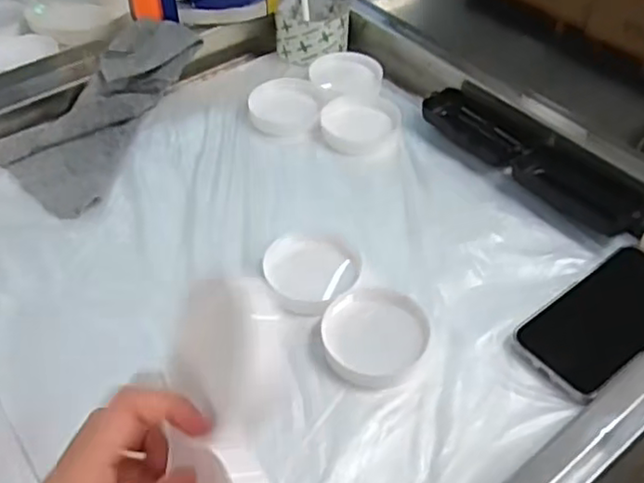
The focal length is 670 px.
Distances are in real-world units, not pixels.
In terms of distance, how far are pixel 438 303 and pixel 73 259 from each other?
29.9 cm

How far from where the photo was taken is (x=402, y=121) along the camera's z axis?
0.672 meters

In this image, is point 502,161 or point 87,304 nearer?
point 87,304

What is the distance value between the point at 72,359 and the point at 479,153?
1.309 ft

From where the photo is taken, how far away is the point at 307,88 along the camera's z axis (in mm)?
704

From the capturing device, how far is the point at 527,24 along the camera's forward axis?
2295 mm

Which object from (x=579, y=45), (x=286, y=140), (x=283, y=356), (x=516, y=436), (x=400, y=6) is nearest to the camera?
(x=516, y=436)

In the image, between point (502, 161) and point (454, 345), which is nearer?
point (454, 345)

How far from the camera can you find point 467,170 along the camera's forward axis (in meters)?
0.619

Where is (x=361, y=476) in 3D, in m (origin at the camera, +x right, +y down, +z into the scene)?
(0.025, 0.147, 0.420)

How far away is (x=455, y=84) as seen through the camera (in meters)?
0.689

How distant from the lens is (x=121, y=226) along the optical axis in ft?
1.906

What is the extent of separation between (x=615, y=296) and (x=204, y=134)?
0.403 metres

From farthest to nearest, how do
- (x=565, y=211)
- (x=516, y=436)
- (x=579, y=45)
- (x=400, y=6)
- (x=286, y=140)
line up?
(x=400, y=6) > (x=579, y=45) > (x=286, y=140) > (x=565, y=211) > (x=516, y=436)

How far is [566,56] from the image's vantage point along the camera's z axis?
2223mm

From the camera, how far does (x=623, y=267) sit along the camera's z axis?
1.711 ft

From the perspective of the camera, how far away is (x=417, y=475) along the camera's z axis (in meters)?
0.418

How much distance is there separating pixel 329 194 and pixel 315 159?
0.160 ft

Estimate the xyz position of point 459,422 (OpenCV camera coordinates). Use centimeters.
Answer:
(9.1, 11.9, 44.1)

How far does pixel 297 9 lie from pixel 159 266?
1.258ft

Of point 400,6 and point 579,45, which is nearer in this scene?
point 579,45

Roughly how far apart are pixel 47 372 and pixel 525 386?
33.9 cm

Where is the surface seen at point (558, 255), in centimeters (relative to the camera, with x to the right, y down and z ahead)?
(19.3, 1.2, 54.6)
